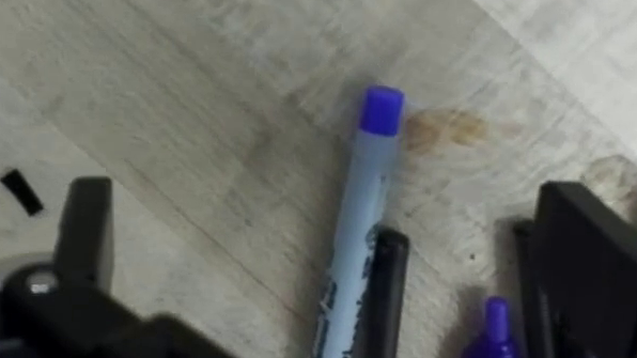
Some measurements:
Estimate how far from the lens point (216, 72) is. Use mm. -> Roughly 190mm.
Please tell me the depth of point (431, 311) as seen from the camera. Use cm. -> 21cm or so.
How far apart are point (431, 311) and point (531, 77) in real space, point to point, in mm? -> ~64mm
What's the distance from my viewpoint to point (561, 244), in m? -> I'd say 0.16m.
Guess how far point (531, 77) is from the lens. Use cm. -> About 19cm from the camera.
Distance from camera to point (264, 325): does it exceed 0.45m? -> no
